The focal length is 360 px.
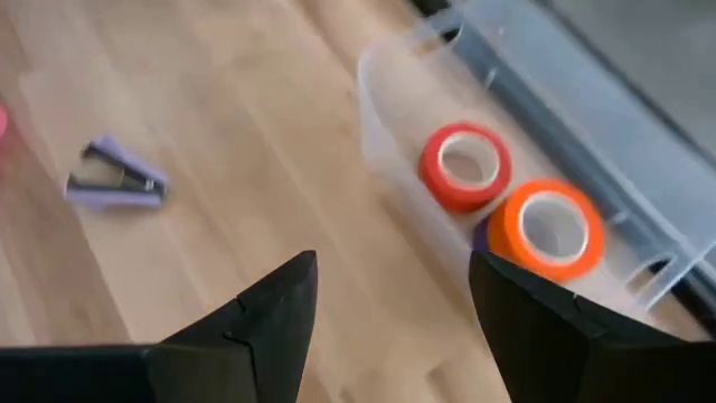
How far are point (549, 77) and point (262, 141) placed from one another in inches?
8.55

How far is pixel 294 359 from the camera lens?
0.082m

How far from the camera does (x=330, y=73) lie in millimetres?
307

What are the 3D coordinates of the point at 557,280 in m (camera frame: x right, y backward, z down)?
(0.109, -0.202, 0.044)

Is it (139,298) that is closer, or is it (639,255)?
(139,298)

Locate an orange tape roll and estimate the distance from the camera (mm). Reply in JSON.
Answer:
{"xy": [547, 230], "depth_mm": 219}

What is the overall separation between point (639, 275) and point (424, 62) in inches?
9.37

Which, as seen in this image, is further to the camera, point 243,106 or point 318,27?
point 318,27

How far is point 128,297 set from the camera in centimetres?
22.6

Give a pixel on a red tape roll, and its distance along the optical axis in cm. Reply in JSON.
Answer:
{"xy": [465, 166], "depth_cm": 26.6}

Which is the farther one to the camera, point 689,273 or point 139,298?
point 689,273

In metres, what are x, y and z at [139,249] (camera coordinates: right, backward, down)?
(-0.150, -0.238, 0.031)

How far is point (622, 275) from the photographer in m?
0.261

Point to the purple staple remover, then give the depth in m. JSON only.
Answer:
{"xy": [141, 181], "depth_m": 0.242}

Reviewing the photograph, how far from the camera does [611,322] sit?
0.063m

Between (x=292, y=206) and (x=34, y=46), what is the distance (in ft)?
0.824

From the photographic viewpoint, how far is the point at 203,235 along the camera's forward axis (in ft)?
0.805

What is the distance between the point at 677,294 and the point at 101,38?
0.490 m

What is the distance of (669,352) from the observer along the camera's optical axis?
45 millimetres

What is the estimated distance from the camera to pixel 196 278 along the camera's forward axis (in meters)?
0.235
